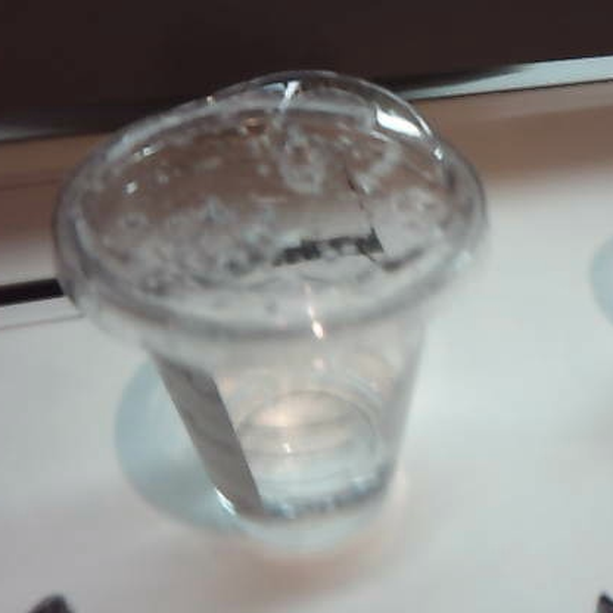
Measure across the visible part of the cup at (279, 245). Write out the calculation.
Actual size ≈ 12.8 cm
Endpoints: (186, 105), (403, 433)
Size in pixels = √((403 - 186)² + (433 - 105)²) = 393 px
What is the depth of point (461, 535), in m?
0.215
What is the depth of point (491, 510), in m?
0.222
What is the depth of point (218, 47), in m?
0.362
